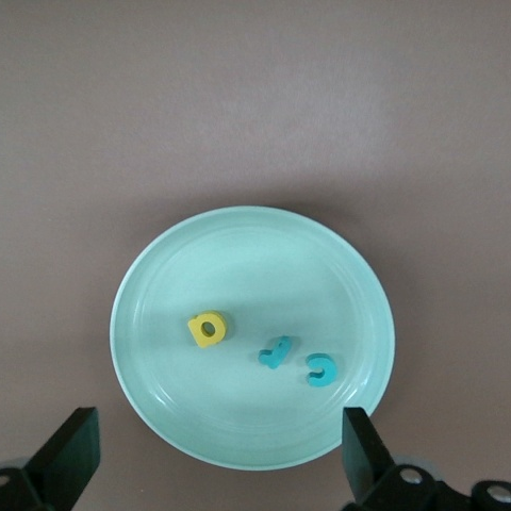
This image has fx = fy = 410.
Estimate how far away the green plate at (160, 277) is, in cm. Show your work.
Actual size ≈ 19.7 cm
Opposite edges: (110, 338), (394, 338)
Apparent size = 394 − 110 = 284 px
Distance = focal length × actual size ÷ apparent size = 410 × 19.7 ÷ 284 = 28.4 cm
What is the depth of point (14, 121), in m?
0.289
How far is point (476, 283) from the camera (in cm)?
29.5
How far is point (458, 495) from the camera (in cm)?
10.3
